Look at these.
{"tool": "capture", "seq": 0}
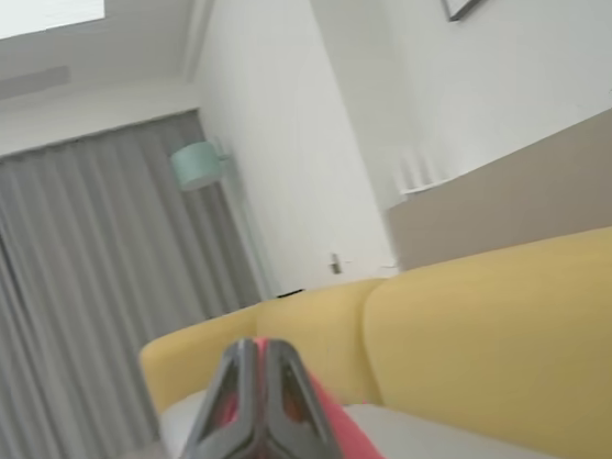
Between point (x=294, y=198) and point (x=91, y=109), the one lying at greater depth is point (x=91, y=109).
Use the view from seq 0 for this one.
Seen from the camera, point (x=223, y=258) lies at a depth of 3.74 m.
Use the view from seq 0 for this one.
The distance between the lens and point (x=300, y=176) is 2.53 m.
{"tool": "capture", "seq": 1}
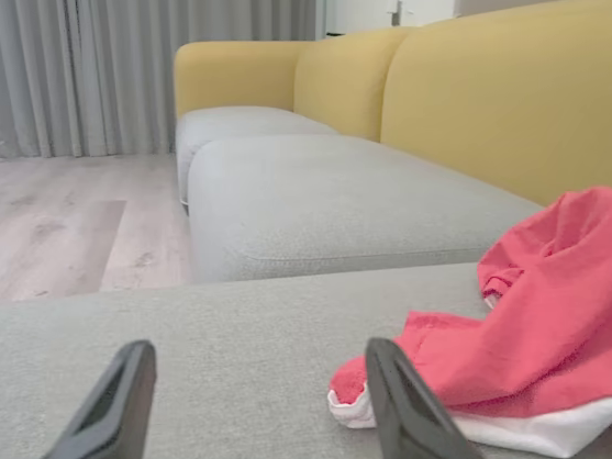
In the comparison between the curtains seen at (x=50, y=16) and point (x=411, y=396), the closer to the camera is point (x=411, y=396).
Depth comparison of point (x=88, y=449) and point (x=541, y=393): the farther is point (x=541, y=393).
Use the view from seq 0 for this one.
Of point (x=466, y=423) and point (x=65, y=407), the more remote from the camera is point (x=65, y=407).
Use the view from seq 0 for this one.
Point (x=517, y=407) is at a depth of 1.04 m.
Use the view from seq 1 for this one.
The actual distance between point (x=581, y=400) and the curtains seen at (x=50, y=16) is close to 3.82 m.
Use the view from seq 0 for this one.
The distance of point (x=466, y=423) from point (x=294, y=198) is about 1.64 m.
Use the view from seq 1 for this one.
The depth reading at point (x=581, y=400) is 0.26 m.
